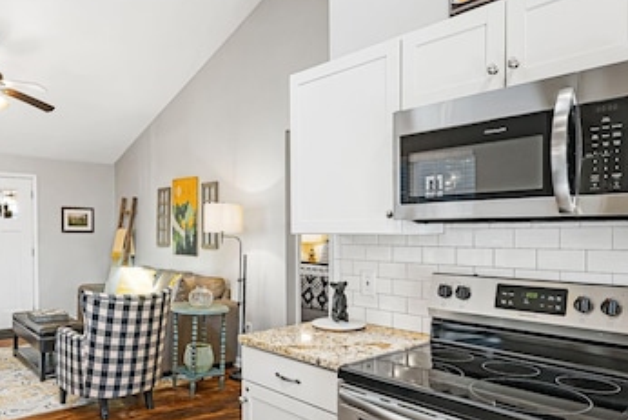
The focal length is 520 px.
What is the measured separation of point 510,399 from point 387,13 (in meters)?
1.75

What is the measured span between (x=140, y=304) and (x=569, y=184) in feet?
9.01

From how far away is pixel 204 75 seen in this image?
18.5 feet

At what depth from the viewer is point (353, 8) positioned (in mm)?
2623

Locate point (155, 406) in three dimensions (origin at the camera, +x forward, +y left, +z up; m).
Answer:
(3.71, 1.20, -1.48)

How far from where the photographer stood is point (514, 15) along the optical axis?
5.73 feet

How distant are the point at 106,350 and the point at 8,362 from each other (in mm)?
2108

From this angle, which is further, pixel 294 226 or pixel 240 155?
pixel 240 155

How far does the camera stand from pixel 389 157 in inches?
79.9

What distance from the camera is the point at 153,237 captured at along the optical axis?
6426 mm

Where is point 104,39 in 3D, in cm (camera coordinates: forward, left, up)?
(476, 198, 159)

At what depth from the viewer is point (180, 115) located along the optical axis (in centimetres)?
595

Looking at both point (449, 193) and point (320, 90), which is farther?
point (320, 90)

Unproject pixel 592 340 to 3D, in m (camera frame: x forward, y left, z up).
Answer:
(1.74, -0.85, -0.41)

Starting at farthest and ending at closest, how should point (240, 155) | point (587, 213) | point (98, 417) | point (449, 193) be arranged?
point (240, 155) → point (98, 417) → point (449, 193) → point (587, 213)

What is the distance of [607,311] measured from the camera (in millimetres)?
1728

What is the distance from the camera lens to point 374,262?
2.44 m

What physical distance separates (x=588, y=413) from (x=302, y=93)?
1.59m

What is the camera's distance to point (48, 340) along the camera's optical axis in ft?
13.5

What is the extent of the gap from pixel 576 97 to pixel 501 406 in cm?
86

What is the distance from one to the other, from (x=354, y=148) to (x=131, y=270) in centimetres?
448

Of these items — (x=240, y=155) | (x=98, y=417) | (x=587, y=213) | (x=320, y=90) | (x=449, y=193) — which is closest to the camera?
(x=587, y=213)

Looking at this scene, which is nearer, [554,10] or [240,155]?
[554,10]
